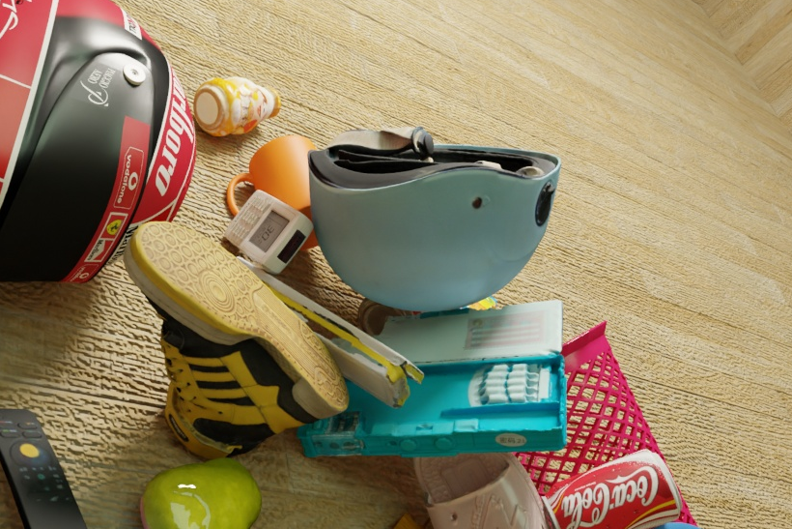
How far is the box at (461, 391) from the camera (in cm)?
80.4
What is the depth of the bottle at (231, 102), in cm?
100.0
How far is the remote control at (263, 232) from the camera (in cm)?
84.4
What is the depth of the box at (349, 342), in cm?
78.6
